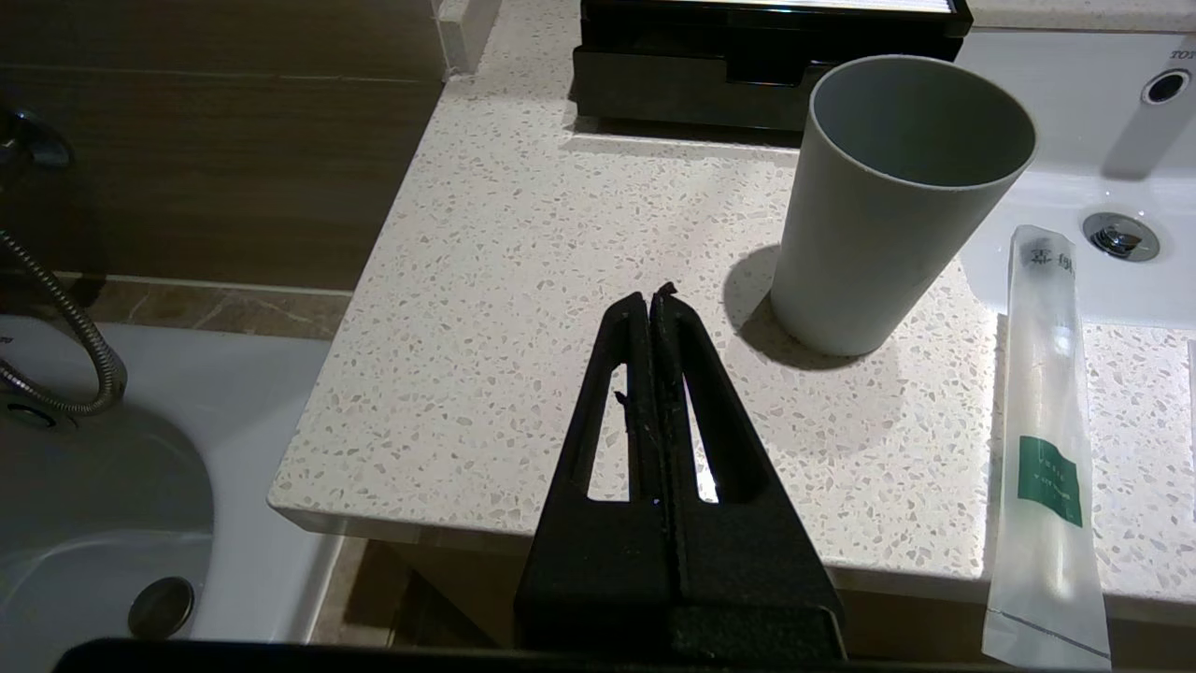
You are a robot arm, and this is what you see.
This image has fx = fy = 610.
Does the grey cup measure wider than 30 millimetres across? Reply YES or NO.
YES.
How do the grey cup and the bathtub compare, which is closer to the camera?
The grey cup.
